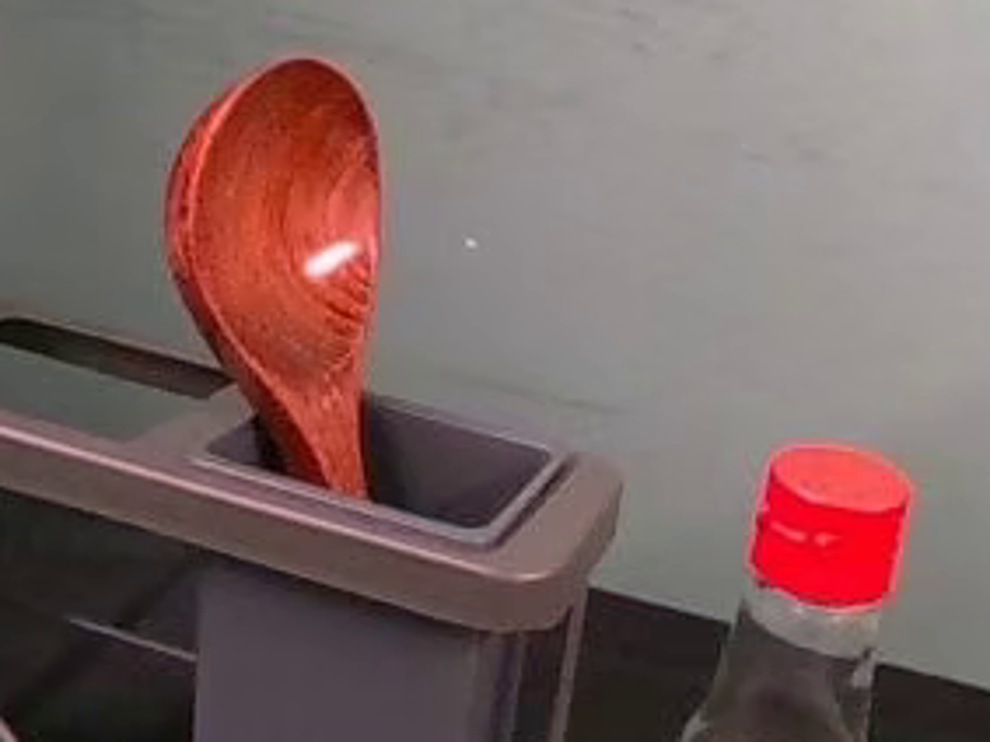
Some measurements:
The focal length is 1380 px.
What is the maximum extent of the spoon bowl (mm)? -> 75 millimeters
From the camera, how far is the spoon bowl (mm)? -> 279 millimeters
